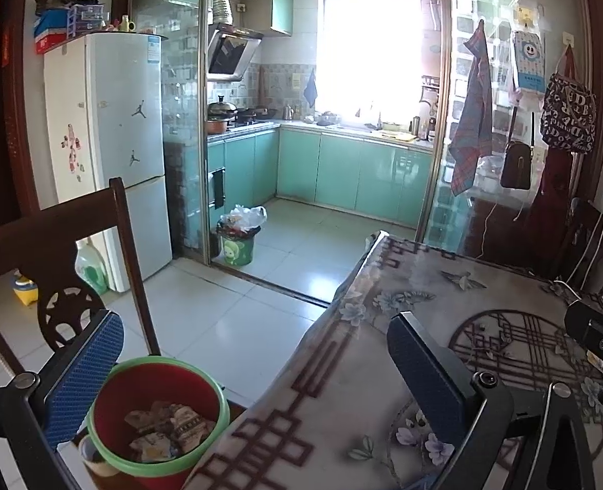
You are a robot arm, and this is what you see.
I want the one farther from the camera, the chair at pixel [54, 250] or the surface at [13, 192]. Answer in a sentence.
The surface at [13, 192] is further away.
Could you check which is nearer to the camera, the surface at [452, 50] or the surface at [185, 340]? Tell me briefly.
Closer: the surface at [452, 50]
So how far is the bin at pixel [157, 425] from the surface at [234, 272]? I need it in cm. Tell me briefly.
Estimated: 148.0cm.
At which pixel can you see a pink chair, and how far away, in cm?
This photo doesn't show any pink chair.
